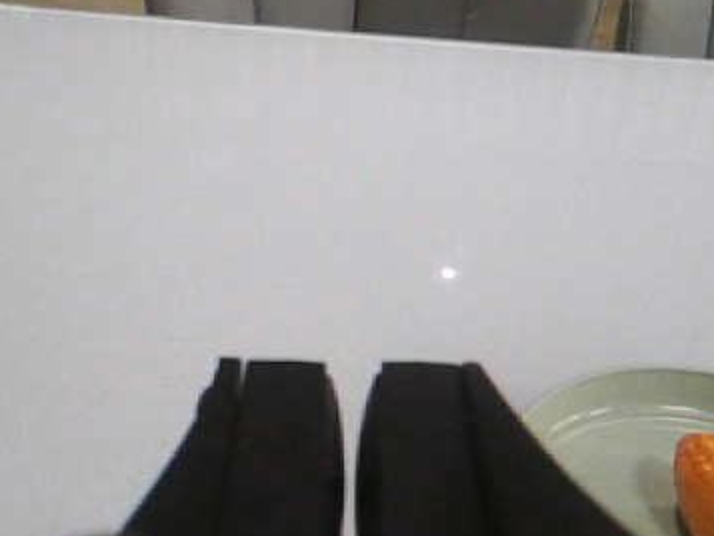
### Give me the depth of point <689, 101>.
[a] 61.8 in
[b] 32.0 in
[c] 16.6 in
b

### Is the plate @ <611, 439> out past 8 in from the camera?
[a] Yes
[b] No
a

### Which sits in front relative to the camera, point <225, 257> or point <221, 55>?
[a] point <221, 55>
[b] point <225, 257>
b

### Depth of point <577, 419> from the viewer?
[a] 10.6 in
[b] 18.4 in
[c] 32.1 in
b

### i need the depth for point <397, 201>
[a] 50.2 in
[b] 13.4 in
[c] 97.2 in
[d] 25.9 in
d

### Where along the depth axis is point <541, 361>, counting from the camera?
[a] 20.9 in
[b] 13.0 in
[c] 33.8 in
a

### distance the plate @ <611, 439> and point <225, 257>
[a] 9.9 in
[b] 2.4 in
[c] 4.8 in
a

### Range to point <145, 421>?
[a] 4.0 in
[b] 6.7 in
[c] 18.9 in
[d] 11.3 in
c

